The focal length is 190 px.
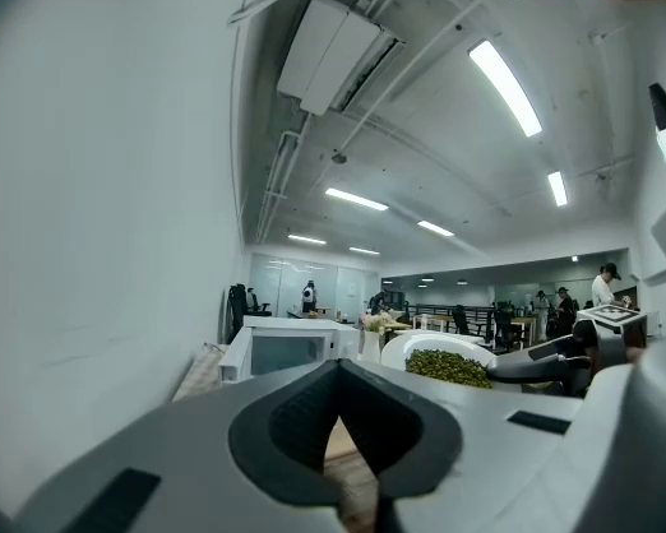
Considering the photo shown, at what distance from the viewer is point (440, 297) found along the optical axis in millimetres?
5427

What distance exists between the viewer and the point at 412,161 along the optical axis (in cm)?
296.5

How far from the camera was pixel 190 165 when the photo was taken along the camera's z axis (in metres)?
0.646

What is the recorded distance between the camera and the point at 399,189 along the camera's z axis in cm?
387.8

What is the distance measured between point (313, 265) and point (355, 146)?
3.505 meters

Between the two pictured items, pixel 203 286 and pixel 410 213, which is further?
pixel 410 213

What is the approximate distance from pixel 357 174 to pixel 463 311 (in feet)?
11.489

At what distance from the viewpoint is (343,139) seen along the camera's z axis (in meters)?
2.701

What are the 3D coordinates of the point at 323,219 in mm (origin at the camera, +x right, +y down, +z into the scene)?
(-293, -1433, 5815)

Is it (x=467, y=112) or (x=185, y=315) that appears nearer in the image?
(x=185, y=315)

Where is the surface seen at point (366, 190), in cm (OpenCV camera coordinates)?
(75.6, -170.6, 413.0)

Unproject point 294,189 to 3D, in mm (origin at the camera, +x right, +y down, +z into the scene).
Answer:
(-915, -1825, 4329)

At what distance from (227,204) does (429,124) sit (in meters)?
2.608

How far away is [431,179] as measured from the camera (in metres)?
3.328

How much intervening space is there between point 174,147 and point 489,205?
16.891 ft

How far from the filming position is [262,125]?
2.132 m

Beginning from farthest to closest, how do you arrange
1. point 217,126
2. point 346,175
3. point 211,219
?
1. point 346,175
2. point 211,219
3. point 217,126

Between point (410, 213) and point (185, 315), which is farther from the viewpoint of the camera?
point (410, 213)

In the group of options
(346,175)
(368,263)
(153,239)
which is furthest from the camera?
(368,263)

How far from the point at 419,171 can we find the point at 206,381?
13.073ft

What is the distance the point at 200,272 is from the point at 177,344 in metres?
0.547

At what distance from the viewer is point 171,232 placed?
619 mm

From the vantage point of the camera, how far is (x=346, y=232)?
5.889 meters
